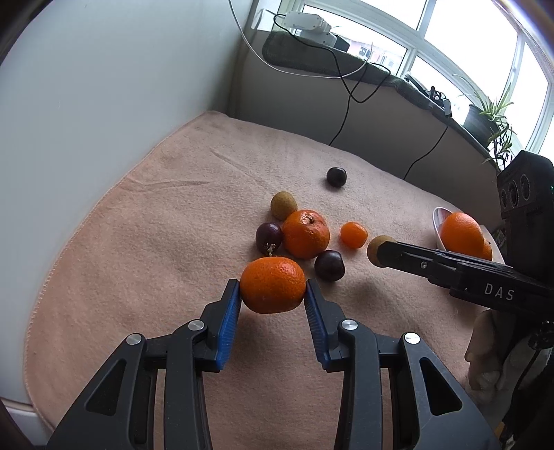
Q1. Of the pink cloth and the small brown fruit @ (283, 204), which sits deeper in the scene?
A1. small brown fruit

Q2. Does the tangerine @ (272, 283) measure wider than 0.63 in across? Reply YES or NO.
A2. YES.

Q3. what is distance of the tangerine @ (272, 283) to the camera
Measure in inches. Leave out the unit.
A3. 4.1

